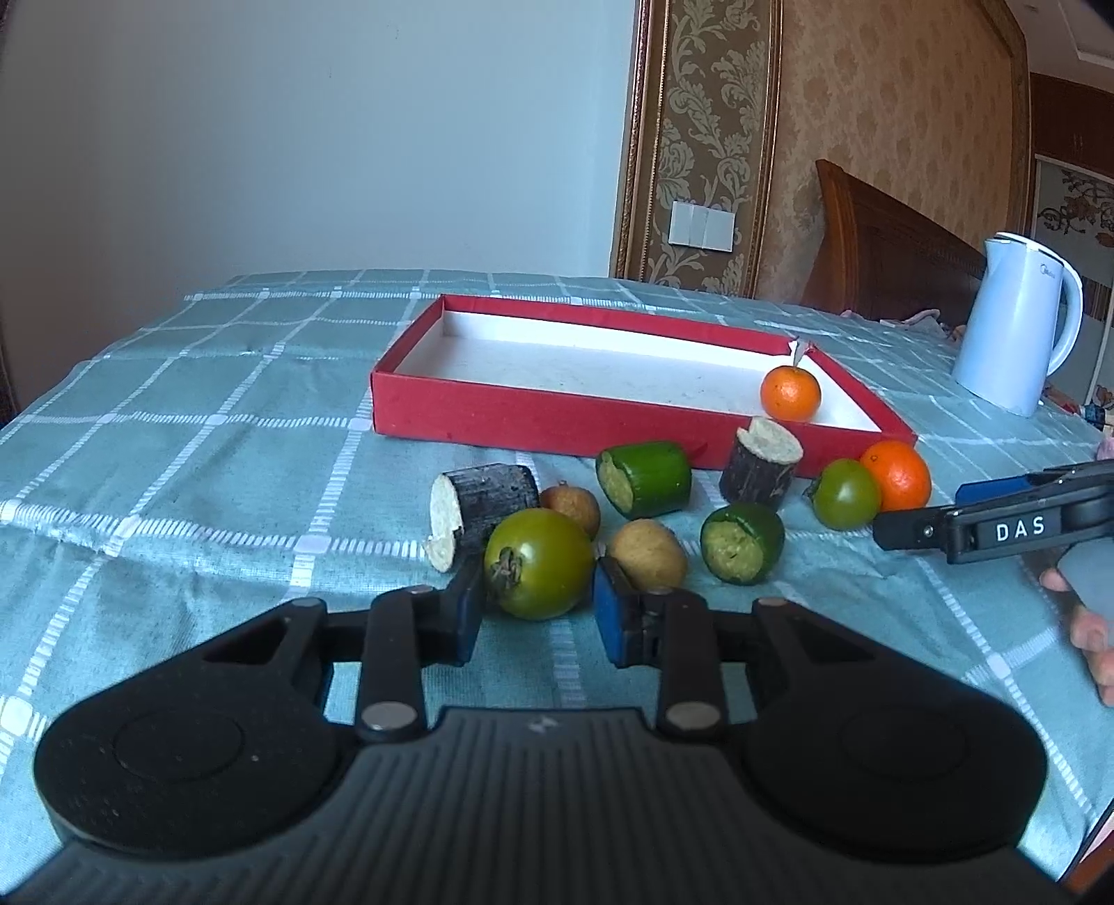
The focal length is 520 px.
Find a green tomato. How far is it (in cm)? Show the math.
Position in the image: (540, 562)
Opposite edges: (539, 507), (539, 620)
Size in the image = 620 - 507 = 113 px
Physical size ≈ 3.3 cm
Depth = focal length × physical size / size in the image = 520 × 3.3 / 113 = 15.2 cm
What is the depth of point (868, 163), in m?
1.18
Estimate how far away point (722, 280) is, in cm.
106.9
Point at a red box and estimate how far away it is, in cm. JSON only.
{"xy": [558, 425], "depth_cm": 24.9}
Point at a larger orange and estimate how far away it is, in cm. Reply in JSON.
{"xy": [895, 476], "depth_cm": 21.4}
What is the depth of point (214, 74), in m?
0.57
